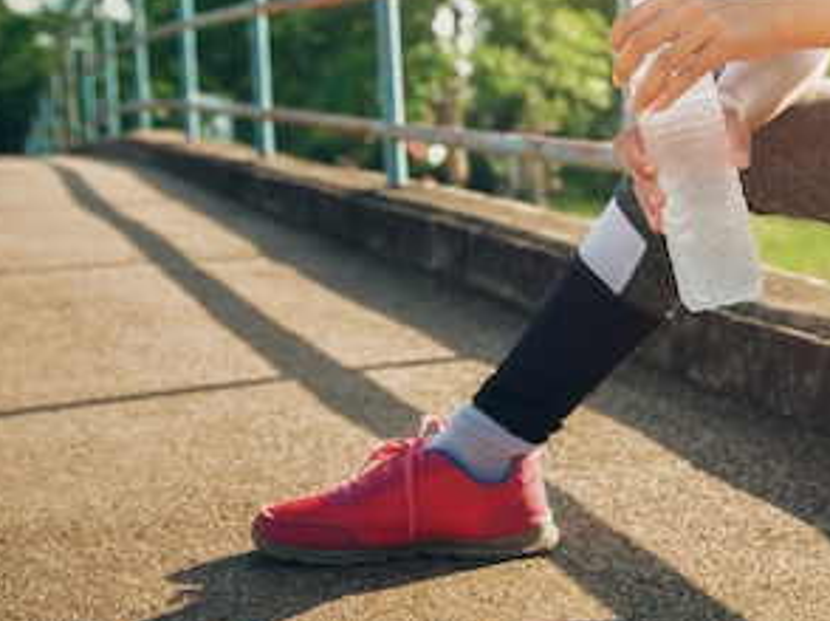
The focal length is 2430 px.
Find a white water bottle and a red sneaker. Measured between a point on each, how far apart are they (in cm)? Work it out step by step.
White water bottle: pixel (701, 201), depth ~ 199.9 cm
Red sneaker: pixel (410, 512), depth ~ 205.7 cm
Gap in the image plane ~ 35.9 cm
Depth gap = 205.7 - 199.9 = 5.8 cm
Straight-line distance = sqrt(gap in the image plane**2 + depth gap**2) = sqrt(35.9**2 + 5.8**2) = 36.4 cm
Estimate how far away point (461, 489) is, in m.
2.06
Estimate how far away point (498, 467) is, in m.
2.08
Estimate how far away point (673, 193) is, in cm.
199.0
